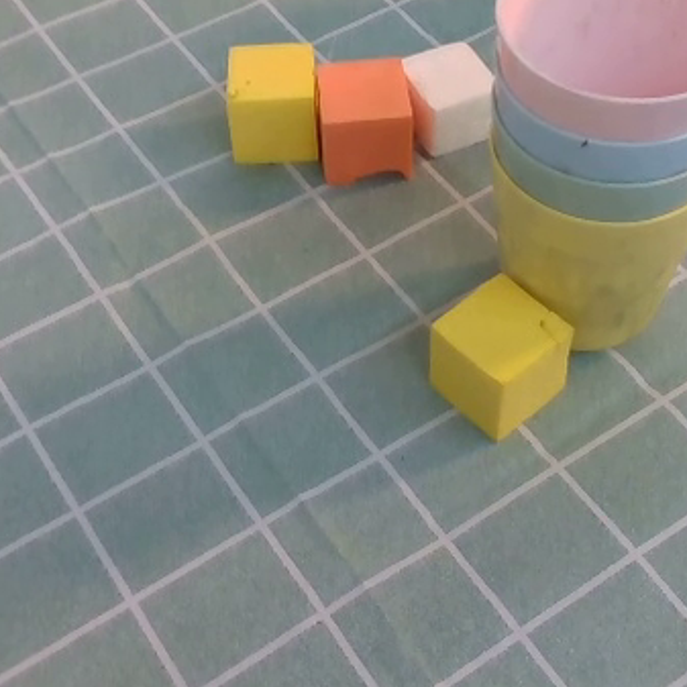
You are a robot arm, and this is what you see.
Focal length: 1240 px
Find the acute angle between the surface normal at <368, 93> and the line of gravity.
1 degree
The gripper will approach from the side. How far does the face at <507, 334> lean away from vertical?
89 degrees
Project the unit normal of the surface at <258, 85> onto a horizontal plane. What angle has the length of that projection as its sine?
1 degree
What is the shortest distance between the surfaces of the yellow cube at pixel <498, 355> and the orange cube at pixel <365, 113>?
9.3cm
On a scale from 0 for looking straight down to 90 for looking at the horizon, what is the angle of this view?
38 degrees
